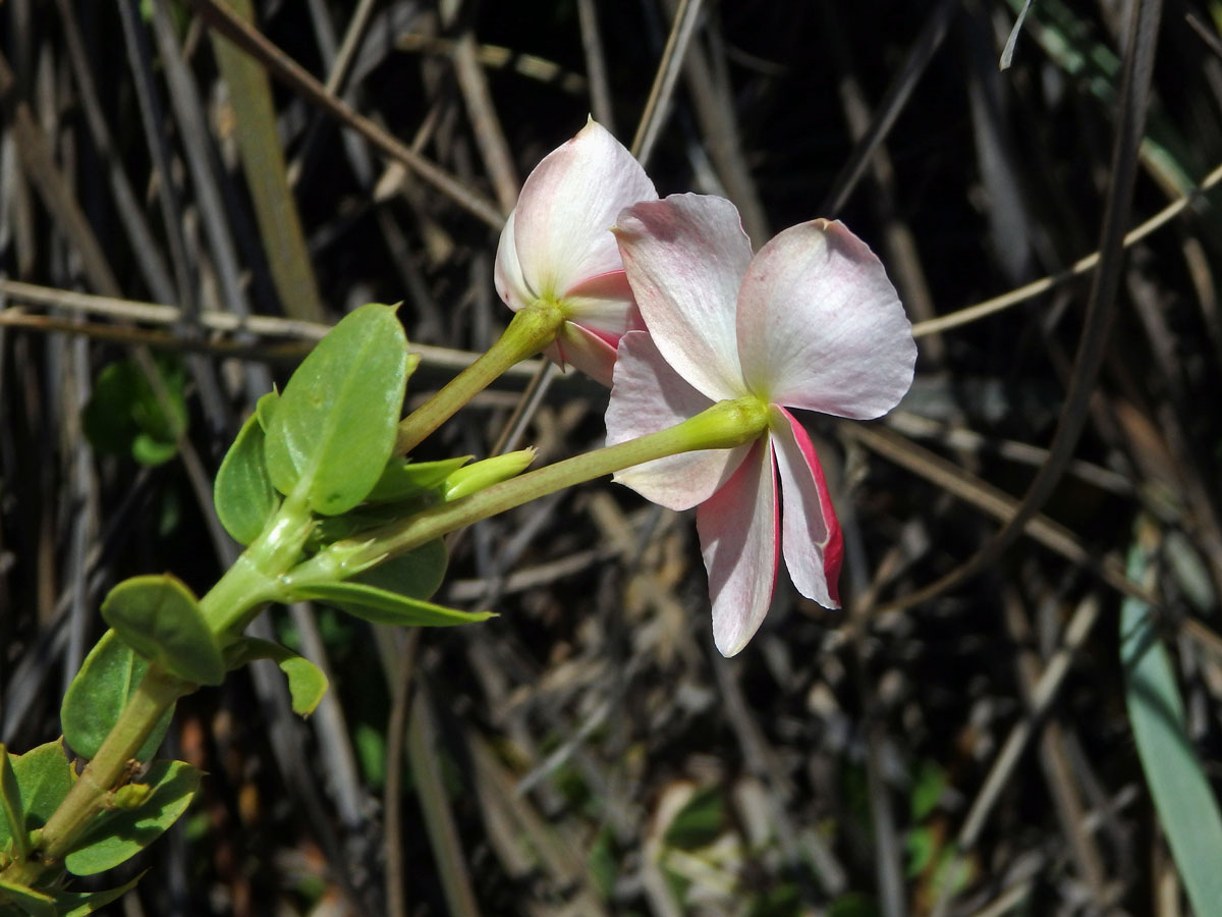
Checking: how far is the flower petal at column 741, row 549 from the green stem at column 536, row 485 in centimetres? 2 cm
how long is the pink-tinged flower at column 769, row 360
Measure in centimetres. 3 cm
